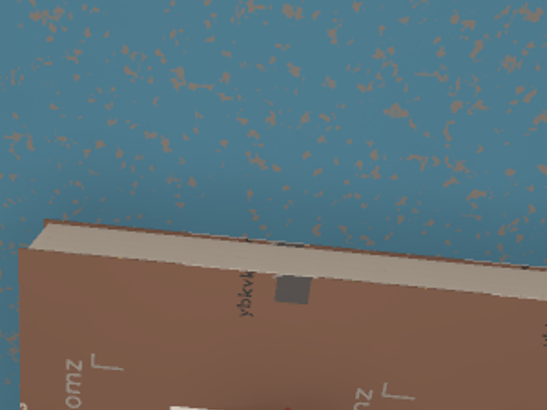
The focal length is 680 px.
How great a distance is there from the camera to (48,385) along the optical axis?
0.247 meters

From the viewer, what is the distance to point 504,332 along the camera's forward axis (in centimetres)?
24.7

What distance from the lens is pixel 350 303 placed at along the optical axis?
0.242m

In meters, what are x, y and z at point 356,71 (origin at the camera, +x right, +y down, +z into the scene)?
(0.029, -0.048, 0.251)

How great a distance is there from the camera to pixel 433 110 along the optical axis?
0.256 meters

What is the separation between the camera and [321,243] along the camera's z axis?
0.886 feet

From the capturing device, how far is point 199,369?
0.811ft

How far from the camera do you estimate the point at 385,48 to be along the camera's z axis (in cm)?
24.9

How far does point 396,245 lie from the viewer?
0.272 meters
